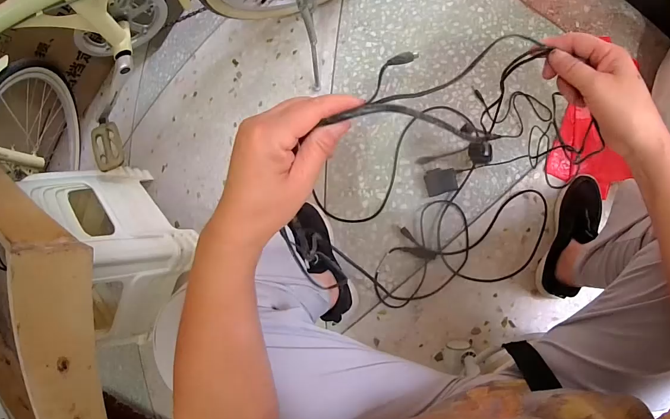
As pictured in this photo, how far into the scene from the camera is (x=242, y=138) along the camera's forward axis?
0.752ft

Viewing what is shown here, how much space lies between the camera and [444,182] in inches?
24.88

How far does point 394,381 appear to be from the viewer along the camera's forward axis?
0.362 metres

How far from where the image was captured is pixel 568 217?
1.660 feet

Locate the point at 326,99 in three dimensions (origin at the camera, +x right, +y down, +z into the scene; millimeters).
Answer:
(-8, -71, 232)

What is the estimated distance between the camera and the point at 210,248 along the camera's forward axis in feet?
0.781

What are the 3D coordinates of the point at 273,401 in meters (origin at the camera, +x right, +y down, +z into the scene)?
(-0.058, 0.152, 0.264)

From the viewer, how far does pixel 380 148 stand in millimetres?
682

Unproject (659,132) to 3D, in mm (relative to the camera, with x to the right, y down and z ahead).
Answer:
(220, -53, 174)

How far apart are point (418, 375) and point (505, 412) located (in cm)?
14.1

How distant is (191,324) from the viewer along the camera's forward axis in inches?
9.26

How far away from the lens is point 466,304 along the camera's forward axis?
0.632 metres

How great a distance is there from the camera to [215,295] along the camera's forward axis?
9.03 inches
